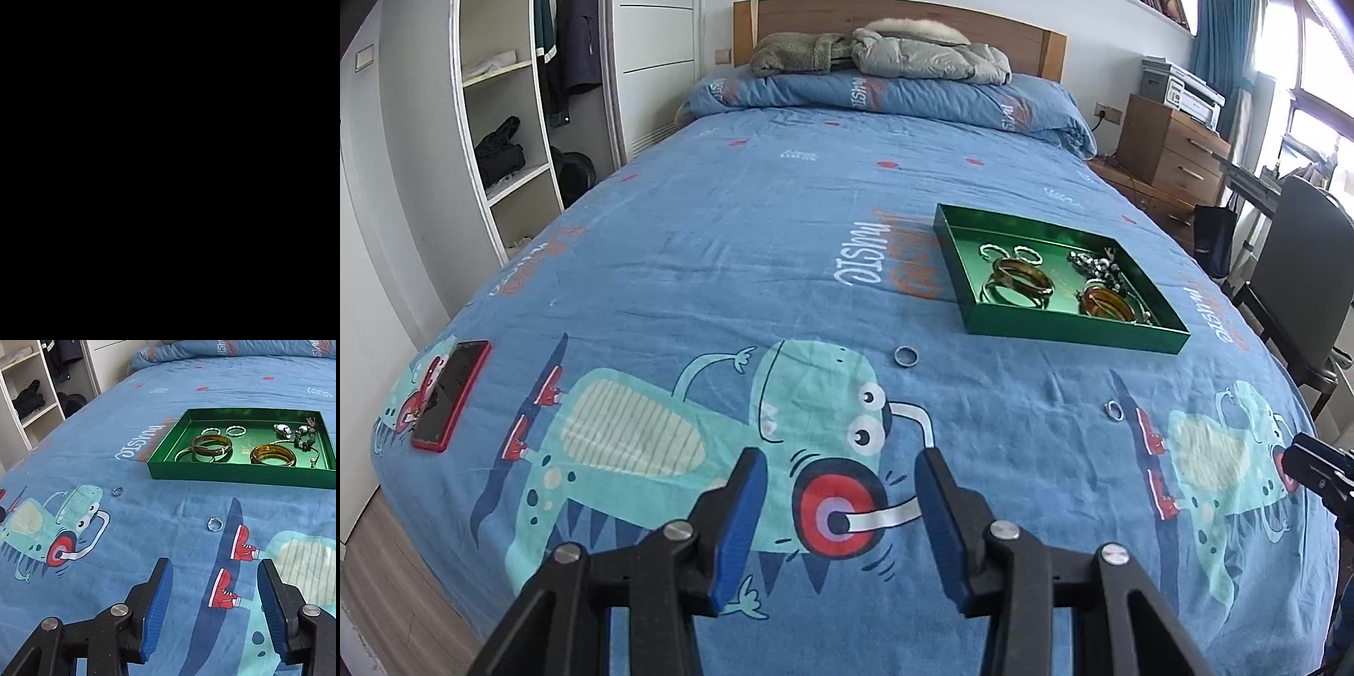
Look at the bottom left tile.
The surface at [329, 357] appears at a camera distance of 91.0cm.
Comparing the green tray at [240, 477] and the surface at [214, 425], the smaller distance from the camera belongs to the green tray at [240, 477].
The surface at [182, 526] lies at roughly 32.0cm from the camera.
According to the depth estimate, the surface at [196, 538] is 30.0cm from the camera.
